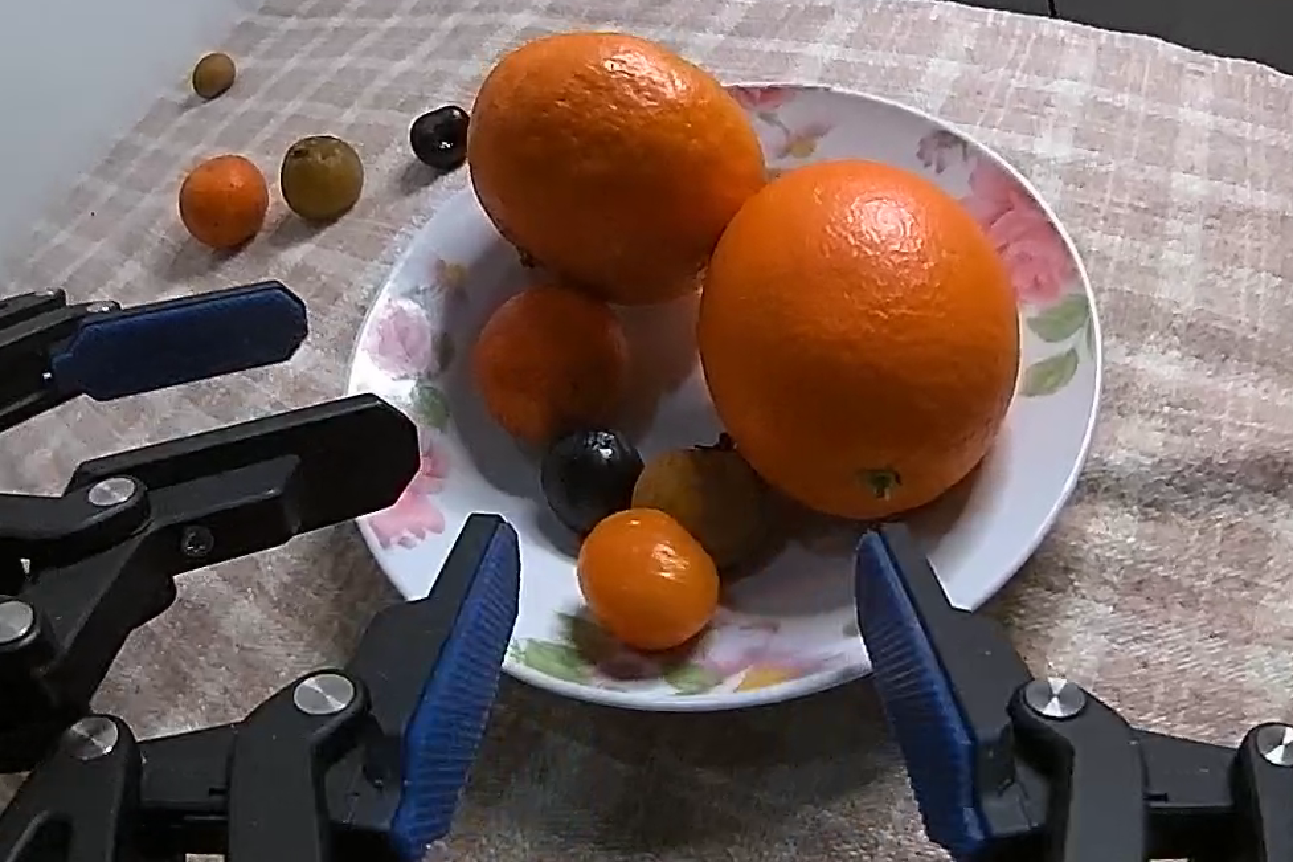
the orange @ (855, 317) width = 63 millimeters.
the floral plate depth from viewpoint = 139 millimeters.
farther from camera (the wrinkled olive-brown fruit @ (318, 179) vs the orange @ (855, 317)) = The wrinkled olive-brown fruit.
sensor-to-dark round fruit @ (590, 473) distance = 173 millimeters.
